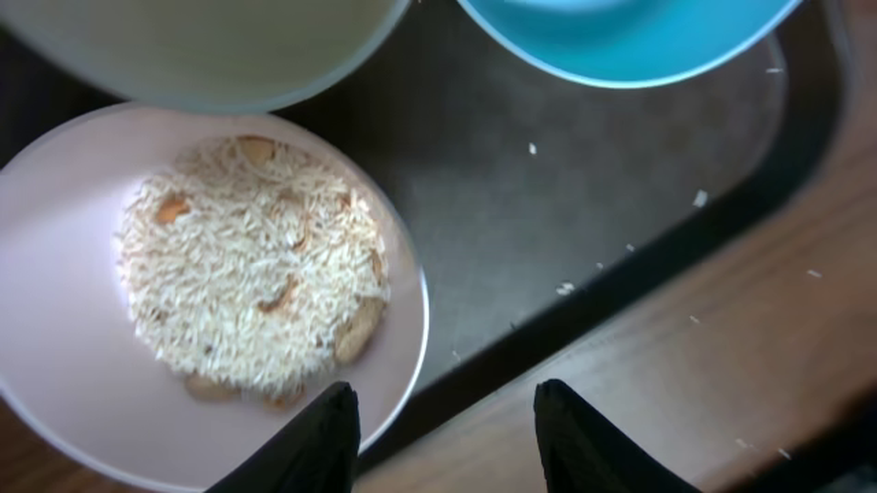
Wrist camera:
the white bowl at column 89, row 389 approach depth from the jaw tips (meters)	0.029
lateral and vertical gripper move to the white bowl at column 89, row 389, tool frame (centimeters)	left 10.6 and down 2.5
